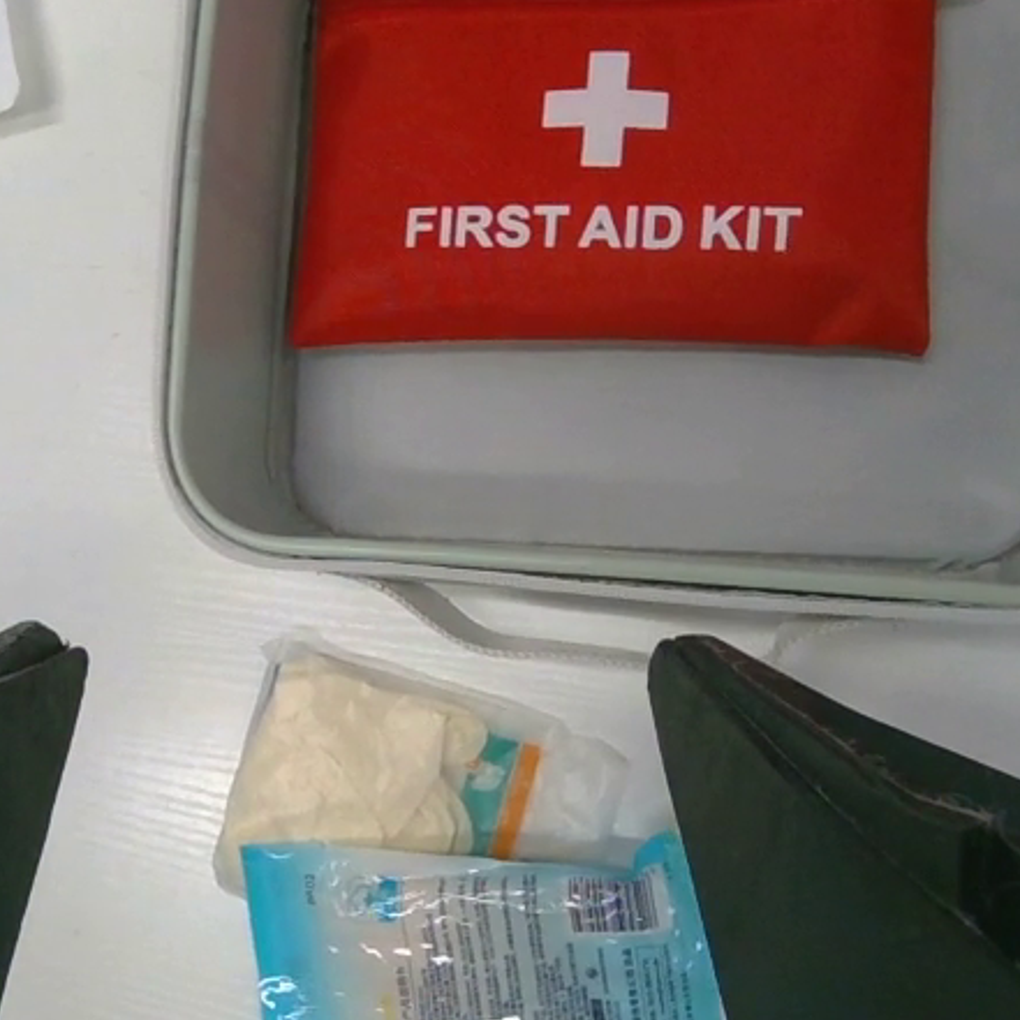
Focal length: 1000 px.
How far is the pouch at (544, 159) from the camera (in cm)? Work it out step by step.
True size ≈ 18.3 cm
Edges: (308, 156), (928, 165)
Size in the image = √((928 − 308)² + (165 − 156)²) = 620 px
Distance = focal length × true size / size in the image = 1000 × 18.3 / 620 = 29.5 cm
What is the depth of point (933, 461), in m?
0.291
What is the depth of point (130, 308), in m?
0.370
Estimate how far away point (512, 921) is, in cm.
30.7
